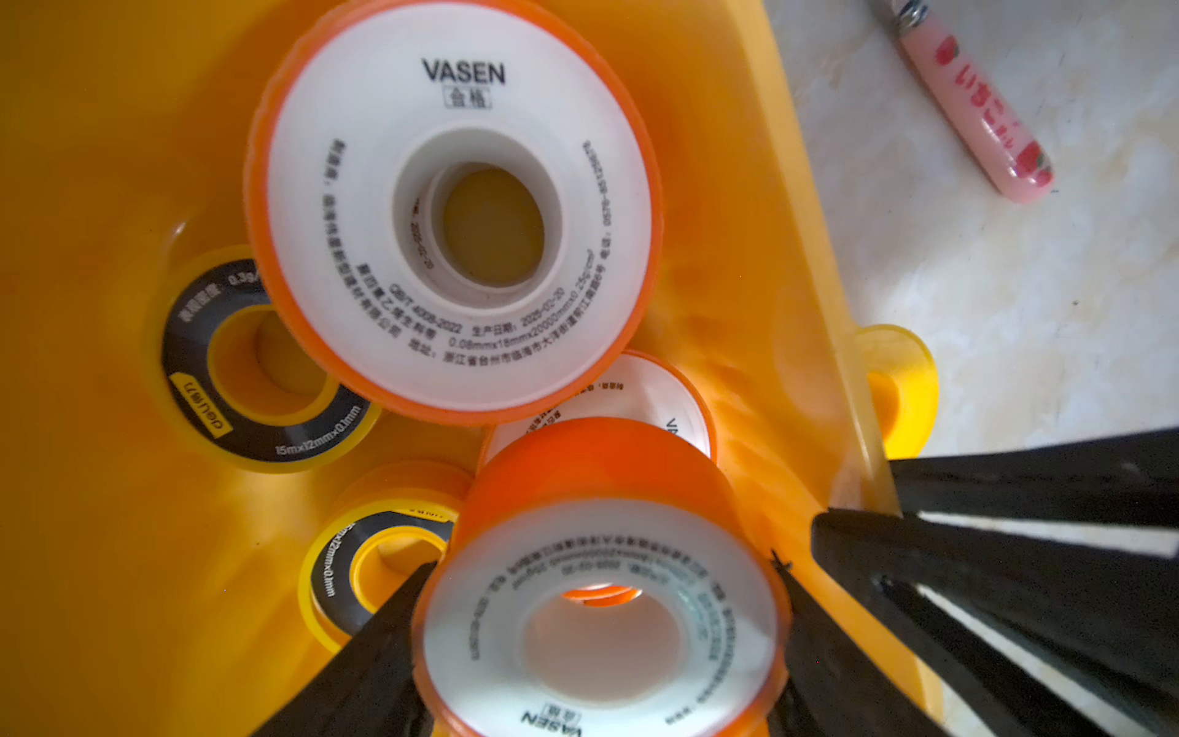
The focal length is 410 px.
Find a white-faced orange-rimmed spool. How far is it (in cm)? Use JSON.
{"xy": [599, 500], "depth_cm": 6.4}
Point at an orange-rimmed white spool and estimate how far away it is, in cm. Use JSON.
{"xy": [415, 93], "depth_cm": 6.8}
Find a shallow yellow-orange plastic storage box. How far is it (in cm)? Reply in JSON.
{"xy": [157, 638], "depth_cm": 8.5}
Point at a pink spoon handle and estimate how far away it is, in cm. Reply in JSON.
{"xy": [1001, 142], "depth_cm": 14.3}
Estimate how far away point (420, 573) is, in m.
0.09
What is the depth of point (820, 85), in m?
0.13
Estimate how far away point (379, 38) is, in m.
0.07
